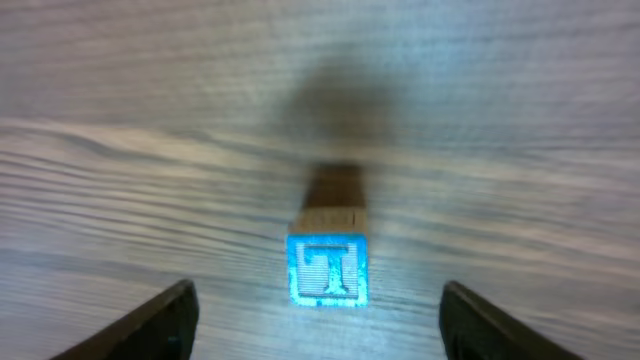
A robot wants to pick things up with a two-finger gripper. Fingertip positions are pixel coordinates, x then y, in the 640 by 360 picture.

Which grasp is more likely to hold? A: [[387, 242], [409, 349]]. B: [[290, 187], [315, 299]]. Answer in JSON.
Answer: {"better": "B", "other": "finger_hits_object"}

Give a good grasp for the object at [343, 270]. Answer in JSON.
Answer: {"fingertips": [[274, 242], [394, 242]]}

